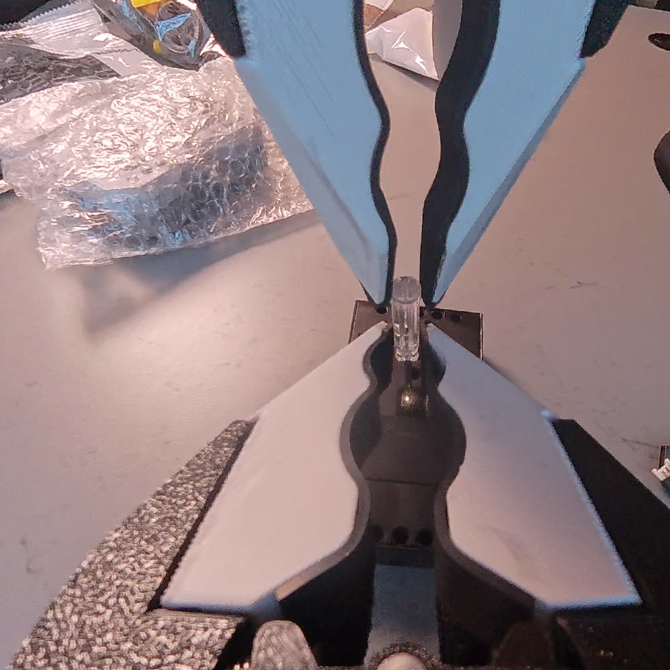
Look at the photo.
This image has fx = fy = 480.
| Distance (the surface at 73,176, the surface at 186,225) (m) | 0.048 |
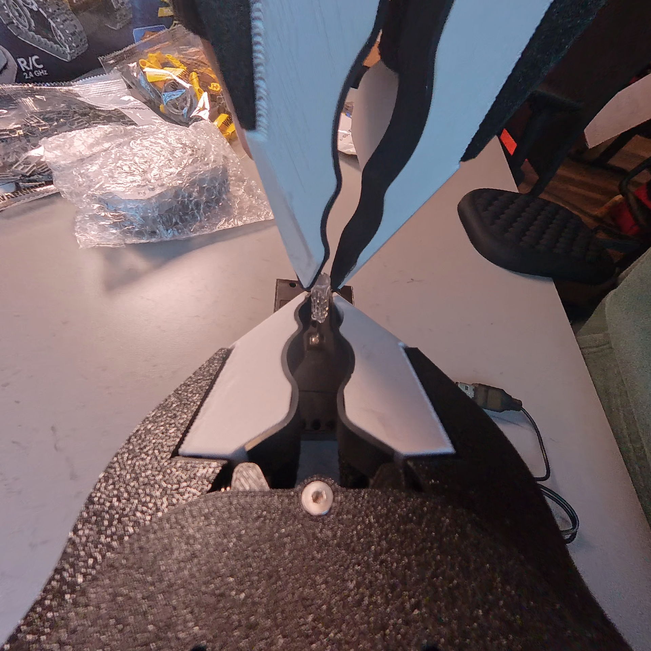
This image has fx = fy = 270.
| Distance (the surface at 618,99, the surface at 138,255) (m) | 3.445 |
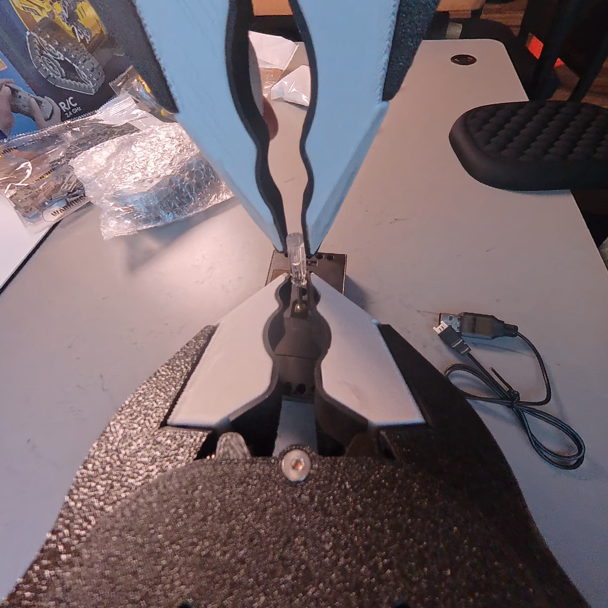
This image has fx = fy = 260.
| Distance (the surface at 264,412, the surface at 85,229) (m) | 0.295 |
